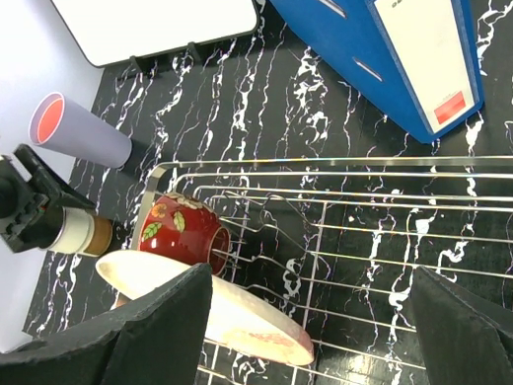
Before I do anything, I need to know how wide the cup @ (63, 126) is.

around 0.073 metres

